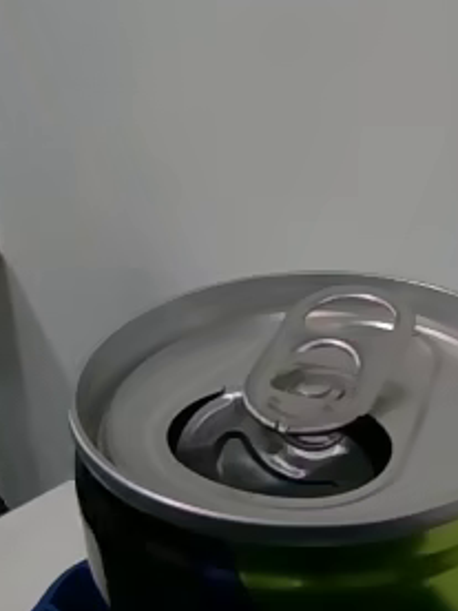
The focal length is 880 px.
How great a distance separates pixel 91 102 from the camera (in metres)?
1.026

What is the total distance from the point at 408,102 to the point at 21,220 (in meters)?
0.968

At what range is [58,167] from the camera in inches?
47.31

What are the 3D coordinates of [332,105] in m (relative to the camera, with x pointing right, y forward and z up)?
(0.080, 0.654, 0.153)

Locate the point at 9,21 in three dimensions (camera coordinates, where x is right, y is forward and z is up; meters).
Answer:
(-0.282, 1.143, 0.369)

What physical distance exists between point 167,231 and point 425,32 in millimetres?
499

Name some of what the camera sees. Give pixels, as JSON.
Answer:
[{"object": "can", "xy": [324, 534]}]

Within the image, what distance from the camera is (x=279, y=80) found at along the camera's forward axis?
2.299 feet

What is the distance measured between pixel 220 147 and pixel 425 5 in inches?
12.56

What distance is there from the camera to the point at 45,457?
6.573 ft

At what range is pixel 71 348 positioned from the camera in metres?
1.487

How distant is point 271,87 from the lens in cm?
71.3

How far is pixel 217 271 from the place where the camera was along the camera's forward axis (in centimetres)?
92.8

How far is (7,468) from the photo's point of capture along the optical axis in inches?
95.65
